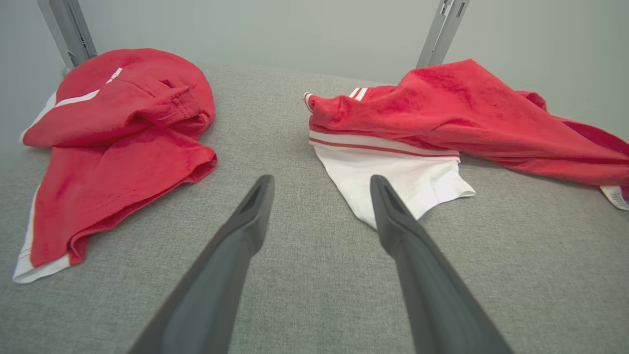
Q1. How far does the surface at (377, 312) lie from the point of view of this shot in inches? No need to be exact.
A1. The z-distance from the camera to the surface at (377, 312) is 6 inches.

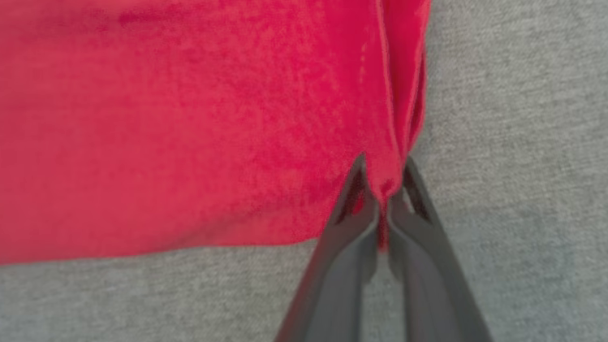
Q2. How far does the surface at (300, 193) lie from the point of view of this shot in inches? No need to be exact.
A2. The z-distance from the camera to the surface at (300, 193) is 4 inches.

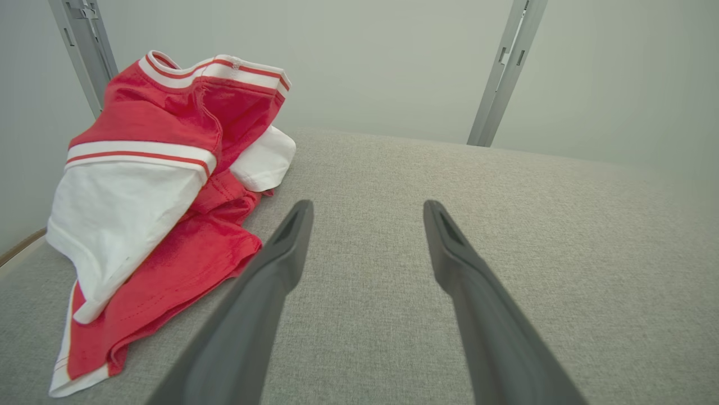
Q3. How far does the surface at (192, 251) lie from the point of view of this shot in inches? No need to be exact.
A3. The z-distance from the camera to the surface at (192, 251) is 8 inches.

